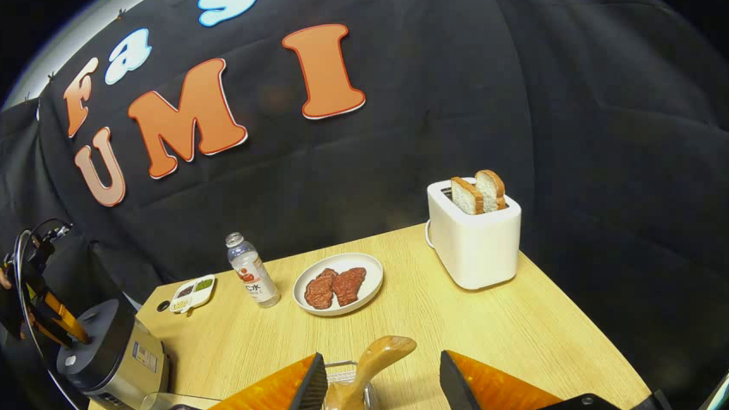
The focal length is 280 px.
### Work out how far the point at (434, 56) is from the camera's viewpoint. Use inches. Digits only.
24.0

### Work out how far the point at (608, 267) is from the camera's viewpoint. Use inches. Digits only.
18.6

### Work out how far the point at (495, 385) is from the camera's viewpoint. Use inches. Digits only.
3.3

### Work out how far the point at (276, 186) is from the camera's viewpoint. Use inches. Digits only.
28.2

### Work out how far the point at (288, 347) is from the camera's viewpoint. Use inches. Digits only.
16.0

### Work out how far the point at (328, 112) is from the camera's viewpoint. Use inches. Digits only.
25.7

